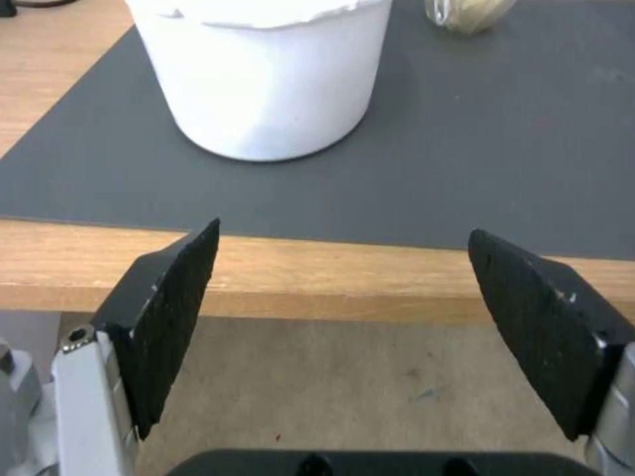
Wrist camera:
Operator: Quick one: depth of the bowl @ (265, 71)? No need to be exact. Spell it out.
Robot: Twenty-one centimetres.
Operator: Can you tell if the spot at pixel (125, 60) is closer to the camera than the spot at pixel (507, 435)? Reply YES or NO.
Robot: YES.
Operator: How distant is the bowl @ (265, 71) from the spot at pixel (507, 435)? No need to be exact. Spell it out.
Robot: Ninety-eight centimetres.
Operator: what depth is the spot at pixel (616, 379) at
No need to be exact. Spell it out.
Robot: Seven centimetres.
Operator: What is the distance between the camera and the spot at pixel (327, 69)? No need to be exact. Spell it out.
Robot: Twenty-two centimetres.
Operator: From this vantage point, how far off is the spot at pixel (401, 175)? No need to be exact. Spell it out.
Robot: Twenty-seven centimetres.
